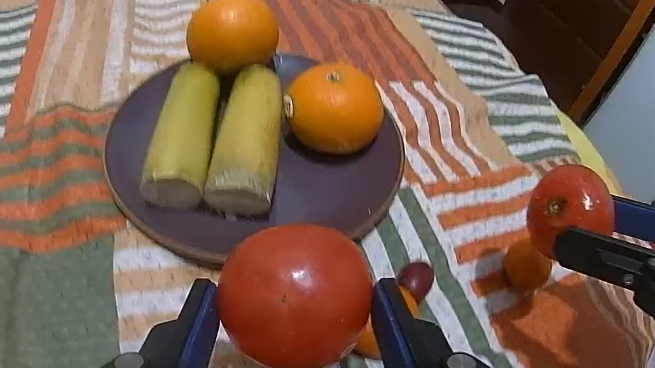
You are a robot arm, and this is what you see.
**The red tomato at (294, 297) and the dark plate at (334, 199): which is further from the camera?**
The dark plate.

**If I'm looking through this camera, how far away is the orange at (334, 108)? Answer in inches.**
9.0 in.

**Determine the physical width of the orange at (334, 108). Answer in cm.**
6.1 cm.

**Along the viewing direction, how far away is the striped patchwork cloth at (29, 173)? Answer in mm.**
216 mm.

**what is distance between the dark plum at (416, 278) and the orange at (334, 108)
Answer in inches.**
4.3 in.

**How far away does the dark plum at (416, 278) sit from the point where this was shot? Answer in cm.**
19.3 cm.

